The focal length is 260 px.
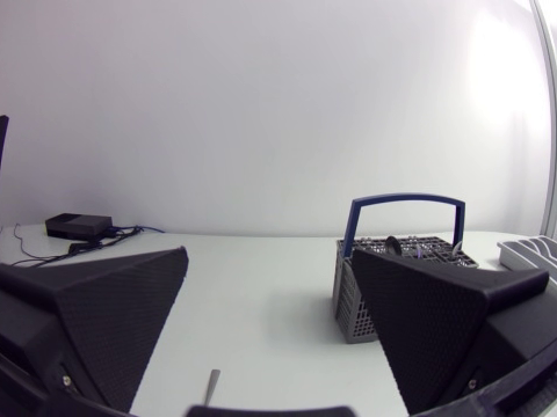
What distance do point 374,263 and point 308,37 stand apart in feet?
2.642

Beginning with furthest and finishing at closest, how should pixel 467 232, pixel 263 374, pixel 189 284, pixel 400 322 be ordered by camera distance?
pixel 467 232 → pixel 189 284 → pixel 263 374 → pixel 400 322

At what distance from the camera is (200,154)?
762 mm

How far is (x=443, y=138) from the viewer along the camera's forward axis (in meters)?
0.777

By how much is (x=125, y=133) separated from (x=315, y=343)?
31.51 inches

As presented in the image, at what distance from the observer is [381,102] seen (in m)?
0.742

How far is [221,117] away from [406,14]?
29.85 inches

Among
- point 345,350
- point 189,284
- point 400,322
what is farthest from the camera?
point 189,284

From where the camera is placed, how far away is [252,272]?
584 millimetres

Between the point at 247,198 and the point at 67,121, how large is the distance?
744 millimetres

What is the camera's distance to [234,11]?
0.648m

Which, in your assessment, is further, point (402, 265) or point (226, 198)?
point (226, 198)

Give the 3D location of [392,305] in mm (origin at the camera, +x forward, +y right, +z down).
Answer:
(77, 38, 32)

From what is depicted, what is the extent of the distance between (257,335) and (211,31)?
32.17 inches

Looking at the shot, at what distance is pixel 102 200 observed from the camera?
0.781 metres

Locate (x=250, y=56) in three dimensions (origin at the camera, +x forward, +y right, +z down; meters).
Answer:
(0.692, -0.083, -0.457)

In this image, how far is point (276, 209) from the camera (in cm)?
81.3

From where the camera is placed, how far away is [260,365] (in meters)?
0.309

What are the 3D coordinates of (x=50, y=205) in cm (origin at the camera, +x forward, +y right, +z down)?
(77.4, -92.5, 1.0)

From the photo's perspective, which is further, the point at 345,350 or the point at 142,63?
the point at 142,63

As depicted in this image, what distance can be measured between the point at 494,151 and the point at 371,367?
101.8cm

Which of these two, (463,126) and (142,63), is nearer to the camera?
(142,63)

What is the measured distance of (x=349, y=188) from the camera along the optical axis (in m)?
0.806
